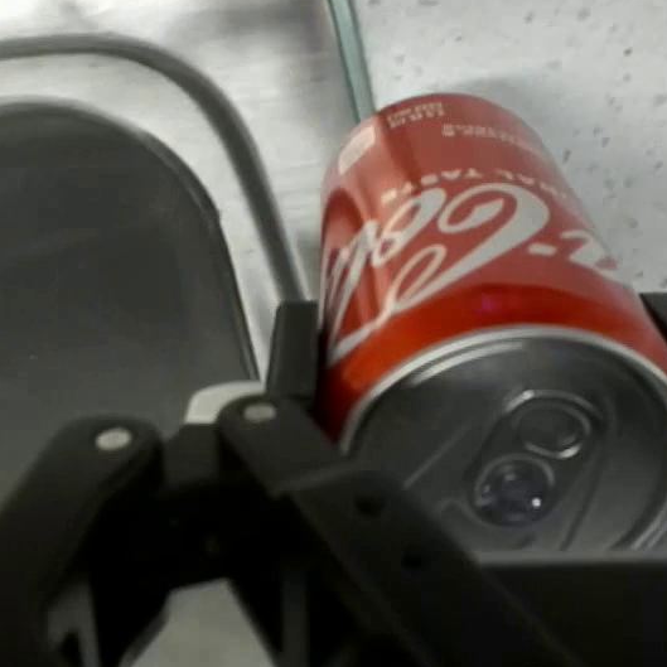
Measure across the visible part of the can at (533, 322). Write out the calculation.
True size ≈ 5.2 cm
Opposite edges: (323, 322), (652, 322)
Size in pixels = 652 - 323 = 329 px
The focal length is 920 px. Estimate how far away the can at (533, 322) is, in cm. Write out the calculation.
Depth = focal length × true size / size in pixels = 920 × 5.2 / 329 = 14.5 cm
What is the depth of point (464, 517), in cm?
14.5
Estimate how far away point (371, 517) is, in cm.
9.2
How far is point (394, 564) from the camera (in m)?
0.09
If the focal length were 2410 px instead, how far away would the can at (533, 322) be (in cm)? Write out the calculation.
Depth = focal length × true size / size in pixels = 2410 × 5.2 / 329 = 38.1 cm
